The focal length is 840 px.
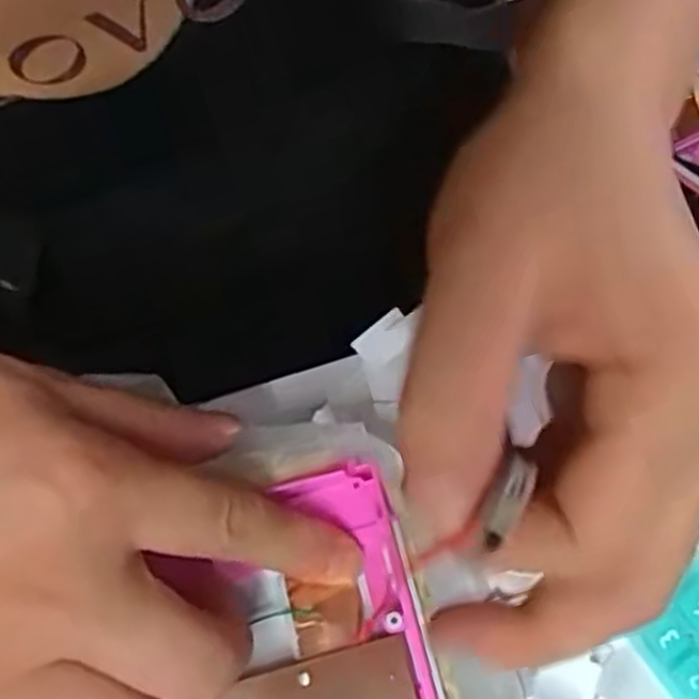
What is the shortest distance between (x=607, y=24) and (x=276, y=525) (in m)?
0.151

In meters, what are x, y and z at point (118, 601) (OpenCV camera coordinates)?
(-0.051, 0.057, 0.193)

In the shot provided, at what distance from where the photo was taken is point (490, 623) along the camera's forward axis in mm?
184

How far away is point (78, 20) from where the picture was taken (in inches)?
8.48

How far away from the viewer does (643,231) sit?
0.167m

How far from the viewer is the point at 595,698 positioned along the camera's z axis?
0.826 ft

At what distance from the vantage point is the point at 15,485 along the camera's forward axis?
187mm

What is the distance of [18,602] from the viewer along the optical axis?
0.185 meters

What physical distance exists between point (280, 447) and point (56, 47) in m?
0.122

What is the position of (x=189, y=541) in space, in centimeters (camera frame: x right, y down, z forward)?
(-3.9, 4.8, 21.2)

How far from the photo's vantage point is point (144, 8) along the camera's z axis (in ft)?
0.715

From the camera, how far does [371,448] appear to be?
251 millimetres

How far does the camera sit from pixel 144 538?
0.204 metres

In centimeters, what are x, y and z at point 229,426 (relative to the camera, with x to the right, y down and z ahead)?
(-3.3, 2.2, 24.3)
